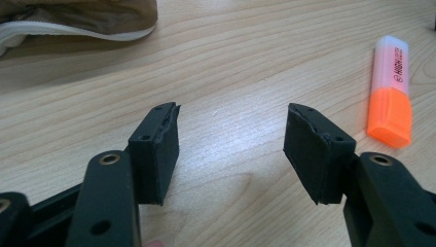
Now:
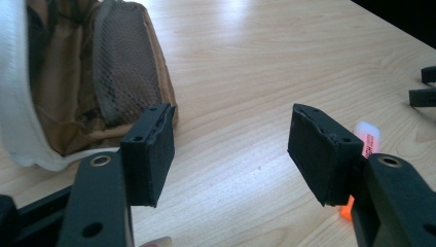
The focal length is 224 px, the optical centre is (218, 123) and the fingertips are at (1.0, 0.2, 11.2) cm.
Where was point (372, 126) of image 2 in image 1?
[399, 40]
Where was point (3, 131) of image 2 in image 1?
out of view
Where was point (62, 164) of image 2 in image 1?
out of view
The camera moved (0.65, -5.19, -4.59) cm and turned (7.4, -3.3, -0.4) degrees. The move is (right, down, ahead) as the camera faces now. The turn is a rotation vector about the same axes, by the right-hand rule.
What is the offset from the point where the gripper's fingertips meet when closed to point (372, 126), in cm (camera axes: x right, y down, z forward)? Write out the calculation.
Same point in image 1: (399, 40)
Lens distortion: small
Without the rotation = (399, 40) rotated by (-7.4, 3.3, 0.4) degrees = (414, 70)
Parallax in y = 70 - 126 = -56 px
Pixels from centre = 70 - 123 = -53 px
Depth = (focal length * move down - pixels from centre * move ahead) / parallax = (224 * (-5.19) - (-53) * (-4.59)) / (-56) = (-1162.56 - 243.27) / (-56) = -1405.83 / (-56) = 25.1 cm
Right of the camera: about 17.6 cm
Down from the camera: about 0.3 cm
From the fingertips = (right, down, depth) - fingertips = (17.6, 0.3, 25.1) - (1.0, 0.2, 11.2) = (16.6, 0.1, 13.9) cm
Between the fingers? no
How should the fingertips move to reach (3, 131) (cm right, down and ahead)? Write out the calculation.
Same point in image 1: out of view, so can't triangulate
Depth by eye: about 12.9 cm
Right of the camera = (x - centre x) * depth / focal length = (3 - 218) * 12.9 / 224 = -12.4 cm
Down from the camera = (y - centre y) * depth / focal length = (131 - 123) * 12.9 / 224 = 0.5 cm
From the fingertips = (right, down, depth) - fingertips = (-12.4, 0.5, 12.9) - (1.0, 0.2, 11.2) = (-13.4, 0.3, 1.7) cm
Between the fingers? no
